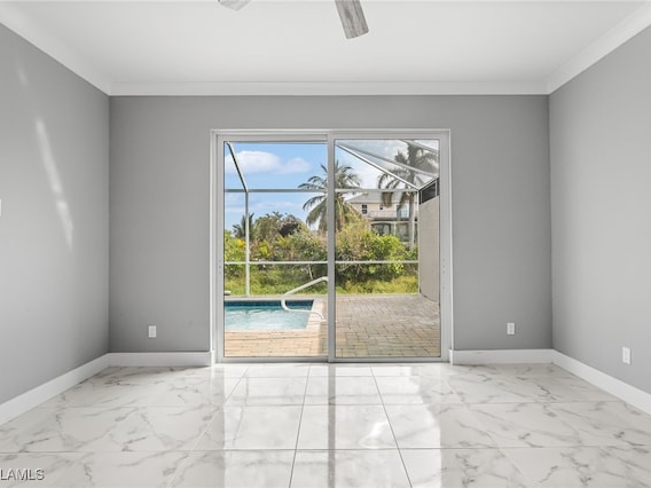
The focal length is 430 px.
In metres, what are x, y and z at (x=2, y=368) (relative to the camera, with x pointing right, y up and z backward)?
(-2.00, -0.77, -2.72)

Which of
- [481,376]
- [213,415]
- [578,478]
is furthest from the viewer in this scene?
[481,376]

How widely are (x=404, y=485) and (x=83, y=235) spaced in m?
3.08

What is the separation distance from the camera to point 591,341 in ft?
11.1

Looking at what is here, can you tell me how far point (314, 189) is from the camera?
4.17 m

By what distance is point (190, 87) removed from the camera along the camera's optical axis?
13.0 ft

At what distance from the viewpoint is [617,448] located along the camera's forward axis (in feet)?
7.57

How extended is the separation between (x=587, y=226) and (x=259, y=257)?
2831mm

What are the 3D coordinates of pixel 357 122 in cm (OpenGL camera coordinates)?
(29, 113, -402)

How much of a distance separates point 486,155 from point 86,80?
353cm

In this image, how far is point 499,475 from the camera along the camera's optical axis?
2.04 metres

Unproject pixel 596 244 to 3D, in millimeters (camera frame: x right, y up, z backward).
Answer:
(2081, -4, -3306)

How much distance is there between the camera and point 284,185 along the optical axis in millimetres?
4193

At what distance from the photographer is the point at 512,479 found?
6.60 ft

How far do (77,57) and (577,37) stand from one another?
3.79 metres

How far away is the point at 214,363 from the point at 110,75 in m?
2.73

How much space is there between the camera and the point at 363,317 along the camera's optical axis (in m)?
4.14

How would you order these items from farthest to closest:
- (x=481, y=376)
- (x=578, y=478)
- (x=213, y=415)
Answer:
(x=481, y=376), (x=213, y=415), (x=578, y=478)

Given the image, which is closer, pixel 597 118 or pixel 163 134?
pixel 597 118

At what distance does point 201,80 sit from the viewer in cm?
393

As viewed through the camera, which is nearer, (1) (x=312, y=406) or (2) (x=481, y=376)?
(1) (x=312, y=406)

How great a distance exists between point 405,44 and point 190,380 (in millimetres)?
3113

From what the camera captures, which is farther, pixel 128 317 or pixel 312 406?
pixel 128 317
